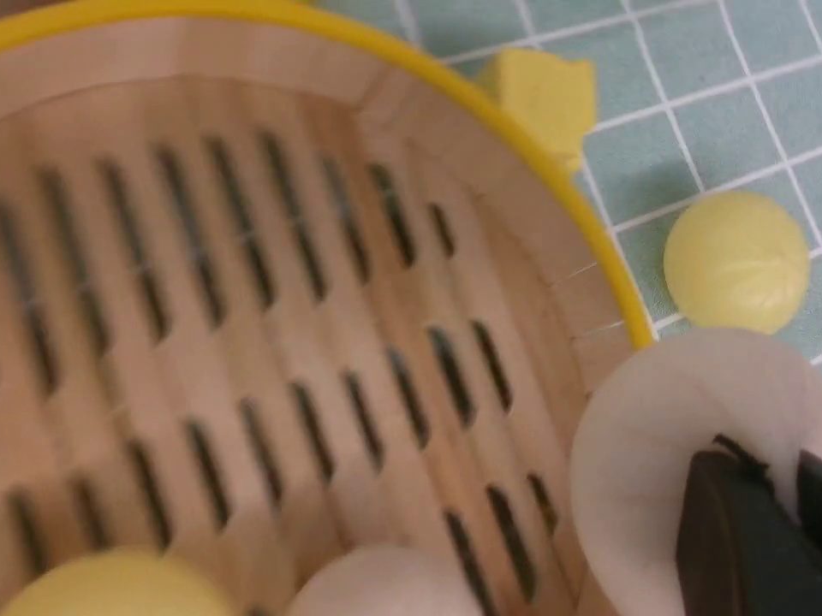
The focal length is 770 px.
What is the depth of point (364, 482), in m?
0.206
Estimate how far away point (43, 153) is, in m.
0.195
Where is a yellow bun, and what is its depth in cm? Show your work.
Location: (737, 270)
Opposite edges: (664, 253), (809, 268)
Apparent size = √((809 - 664)² + (268 - 253)²) = 146 px
Real size ≈ 5.0 cm
Distance = focal length · real size / apparent size = 770 · 5.0 / 146 = 26.4 cm
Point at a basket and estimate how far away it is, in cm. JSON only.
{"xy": [272, 317], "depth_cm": 20.8}
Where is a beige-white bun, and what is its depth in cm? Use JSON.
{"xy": [387, 580], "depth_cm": 17.8}
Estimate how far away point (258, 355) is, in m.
0.204
